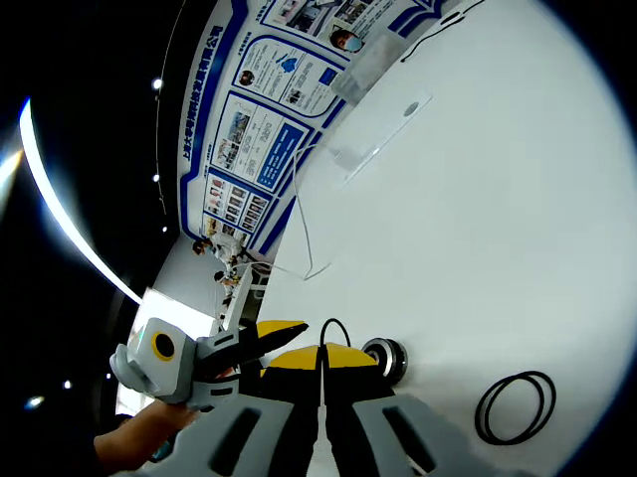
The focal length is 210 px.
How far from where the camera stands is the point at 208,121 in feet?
6.361

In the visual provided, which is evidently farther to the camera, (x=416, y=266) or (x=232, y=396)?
(x=416, y=266)

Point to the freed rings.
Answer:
(517, 405)

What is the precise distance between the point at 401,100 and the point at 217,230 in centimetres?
401.8

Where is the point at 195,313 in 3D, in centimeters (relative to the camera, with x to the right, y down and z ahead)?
(-255.5, 136.0, 352.2)

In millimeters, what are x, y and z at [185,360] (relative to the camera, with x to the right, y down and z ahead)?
(-130, 109, 147)

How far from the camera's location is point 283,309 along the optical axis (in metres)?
0.465

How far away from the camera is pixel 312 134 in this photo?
6.774 ft

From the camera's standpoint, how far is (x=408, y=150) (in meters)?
0.268

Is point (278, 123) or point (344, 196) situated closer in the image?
point (344, 196)

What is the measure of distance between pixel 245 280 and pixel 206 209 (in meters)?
2.043

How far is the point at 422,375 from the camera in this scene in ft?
0.388

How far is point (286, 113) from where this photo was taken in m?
1.873

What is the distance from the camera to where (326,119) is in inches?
74.71

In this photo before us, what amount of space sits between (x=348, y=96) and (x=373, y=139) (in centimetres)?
58.8

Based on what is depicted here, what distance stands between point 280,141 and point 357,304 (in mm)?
2366

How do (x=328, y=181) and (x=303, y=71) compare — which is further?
(x=303, y=71)

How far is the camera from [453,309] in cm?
12.4
